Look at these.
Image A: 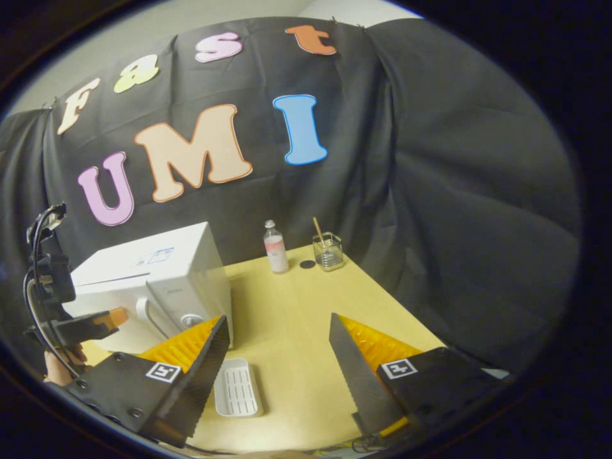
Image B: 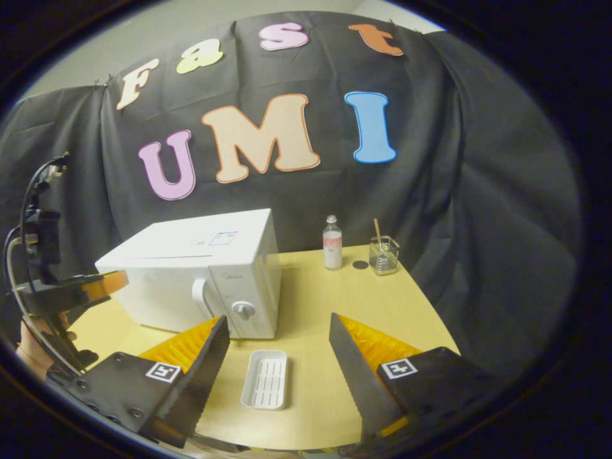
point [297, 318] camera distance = 46.7 centimeters
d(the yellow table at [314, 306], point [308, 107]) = 67.7 centimeters
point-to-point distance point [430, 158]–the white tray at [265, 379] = 90.5 centimeters
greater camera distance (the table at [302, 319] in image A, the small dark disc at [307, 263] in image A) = The small dark disc
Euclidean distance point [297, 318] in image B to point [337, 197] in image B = 46.0 centimeters
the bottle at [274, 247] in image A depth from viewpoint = 62.3 centimeters
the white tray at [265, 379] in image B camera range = 28.0 centimeters
